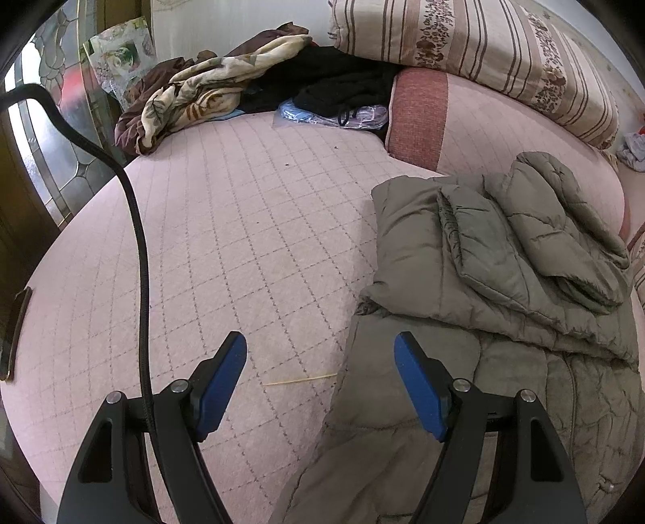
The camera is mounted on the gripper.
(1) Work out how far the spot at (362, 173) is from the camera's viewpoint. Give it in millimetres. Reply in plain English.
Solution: The estimated depth of the spot at (362, 173) from the camera is 360 millimetres.
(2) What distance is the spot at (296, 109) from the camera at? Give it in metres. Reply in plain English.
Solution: The spot at (296, 109) sits 0.450 metres from the camera.
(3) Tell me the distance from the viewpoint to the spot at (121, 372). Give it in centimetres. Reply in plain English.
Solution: The distance between the lens and the spot at (121, 372) is 15.3 centimetres.
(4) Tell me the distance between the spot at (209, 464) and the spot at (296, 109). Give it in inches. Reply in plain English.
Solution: The distance from the spot at (209, 464) to the spot at (296, 109) is 22.9 inches.
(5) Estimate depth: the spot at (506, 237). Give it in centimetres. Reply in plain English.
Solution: The depth of the spot at (506, 237) is 18.1 centimetres.
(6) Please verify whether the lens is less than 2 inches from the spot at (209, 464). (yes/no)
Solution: no
